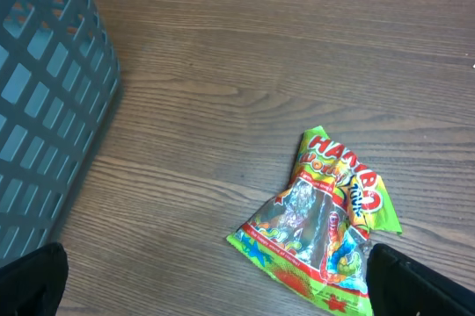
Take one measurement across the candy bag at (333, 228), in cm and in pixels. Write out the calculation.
True span ~ 13.4 cm
Opposite edges: (290, 287), (375, 173)
Apparent span = sqrt((375 - 290)**2 + (287 - 173)**2) = 142 px
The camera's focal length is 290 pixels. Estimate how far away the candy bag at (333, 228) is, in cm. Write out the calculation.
Depth = focal length * true span / apparent span = 290 * 13.4 / 142 = 27.4 cm
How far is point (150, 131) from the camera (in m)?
0.356
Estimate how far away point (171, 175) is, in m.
0.336
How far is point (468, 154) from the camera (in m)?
0.310
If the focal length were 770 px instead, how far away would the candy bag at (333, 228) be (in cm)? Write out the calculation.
Depth = focal length * true span / apparent span = 770 * 13.4 / 142 = 72.7 cm
